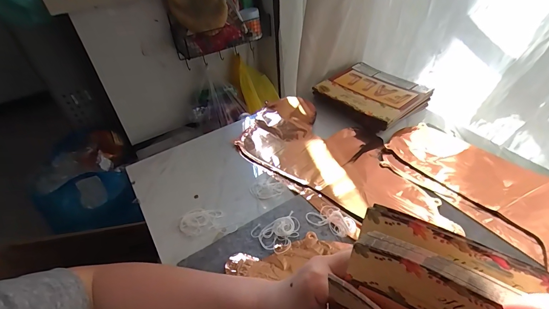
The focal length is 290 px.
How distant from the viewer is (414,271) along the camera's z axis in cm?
21.8

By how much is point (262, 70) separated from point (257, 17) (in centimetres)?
29.1

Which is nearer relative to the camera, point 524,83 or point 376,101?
point 524,83

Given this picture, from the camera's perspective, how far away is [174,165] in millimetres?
568

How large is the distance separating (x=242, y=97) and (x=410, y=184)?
89.2 centimetres

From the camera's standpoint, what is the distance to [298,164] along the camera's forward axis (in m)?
0.54

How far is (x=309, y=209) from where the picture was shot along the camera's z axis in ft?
1.50

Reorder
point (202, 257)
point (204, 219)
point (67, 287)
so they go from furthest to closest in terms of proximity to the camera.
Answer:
point (204, 219) > point (202, 257) > point (67, 287)

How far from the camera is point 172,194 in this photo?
0.51m

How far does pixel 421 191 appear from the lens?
46.9 centimetres

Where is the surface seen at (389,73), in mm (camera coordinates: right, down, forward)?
(278, -194, 711)

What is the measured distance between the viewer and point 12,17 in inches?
36.12

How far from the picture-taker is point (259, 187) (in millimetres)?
505

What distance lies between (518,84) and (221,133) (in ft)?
1.79

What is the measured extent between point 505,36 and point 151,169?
66.1 cm

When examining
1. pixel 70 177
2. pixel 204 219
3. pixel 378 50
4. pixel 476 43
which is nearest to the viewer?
pixel 204 219

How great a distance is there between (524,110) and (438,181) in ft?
0.65

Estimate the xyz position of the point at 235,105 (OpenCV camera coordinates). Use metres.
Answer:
(-0.154, -0.195, 1.168)

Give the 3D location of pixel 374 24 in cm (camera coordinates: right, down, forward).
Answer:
(23.2, -30.4, 68.6)

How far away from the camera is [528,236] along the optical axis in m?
0.40

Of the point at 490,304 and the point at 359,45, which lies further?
the point at 359,45

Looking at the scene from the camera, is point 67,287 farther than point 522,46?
No

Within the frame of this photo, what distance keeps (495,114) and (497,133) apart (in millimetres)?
36
